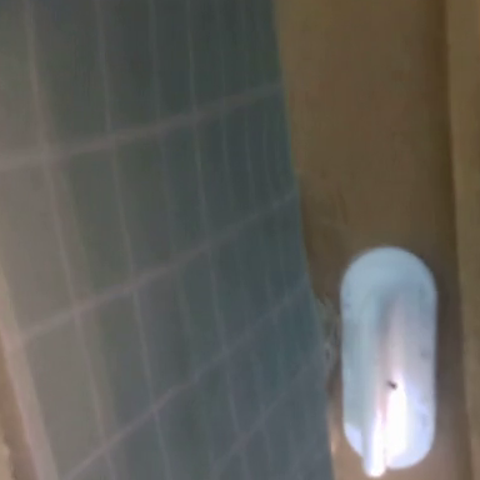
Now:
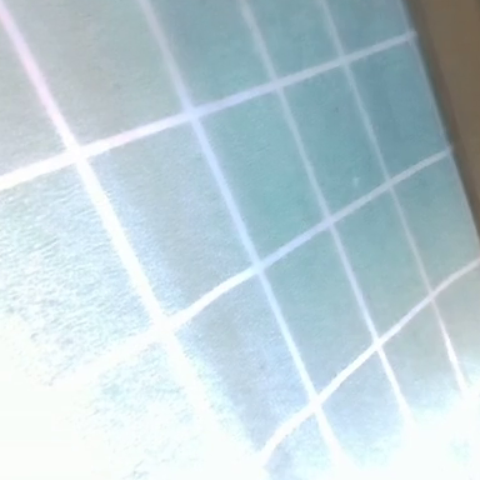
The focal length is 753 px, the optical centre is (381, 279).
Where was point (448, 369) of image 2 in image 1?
out of view
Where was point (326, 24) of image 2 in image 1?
out of view
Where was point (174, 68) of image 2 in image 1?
out of view
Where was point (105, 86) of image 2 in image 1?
out of view
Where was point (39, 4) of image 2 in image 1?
out of view
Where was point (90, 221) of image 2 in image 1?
out of view
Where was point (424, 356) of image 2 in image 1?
out of view
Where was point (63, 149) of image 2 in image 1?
out of view
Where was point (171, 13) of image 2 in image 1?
out of view
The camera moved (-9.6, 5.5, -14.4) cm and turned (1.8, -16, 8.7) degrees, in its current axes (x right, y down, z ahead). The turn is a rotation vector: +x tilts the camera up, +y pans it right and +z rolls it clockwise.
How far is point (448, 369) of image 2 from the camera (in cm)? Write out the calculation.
Same point in image 1: out of view, so can't triangulate
Depth ~ 30.7 cm
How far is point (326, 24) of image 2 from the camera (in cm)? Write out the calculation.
Same point in image 1: out of view, so can't triangulate
Depth ~ 27.7 cm
